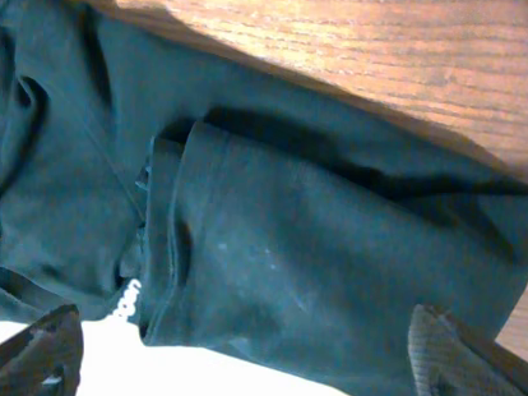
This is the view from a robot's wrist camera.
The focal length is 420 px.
Operator question: is the black garment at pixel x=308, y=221 on the right of the gripper? yes
How far does the hand need to go straight ahead to be even with the black garment? Roughly is fine. approx. 11 cm
